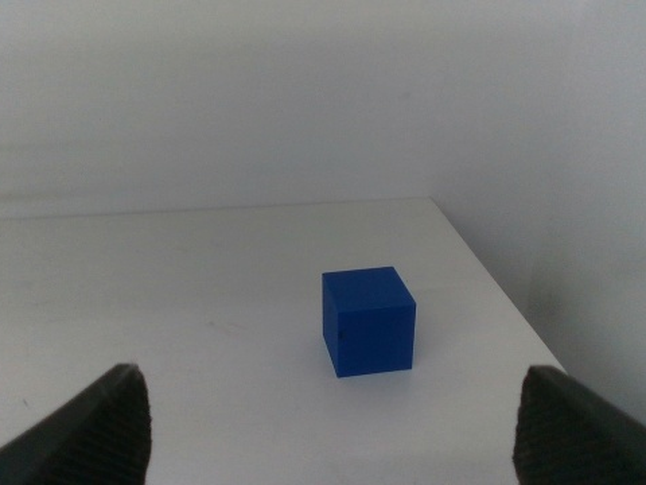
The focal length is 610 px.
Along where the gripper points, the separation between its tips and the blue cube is 23.9 cm.
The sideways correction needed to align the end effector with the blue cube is 3.2 cm right.
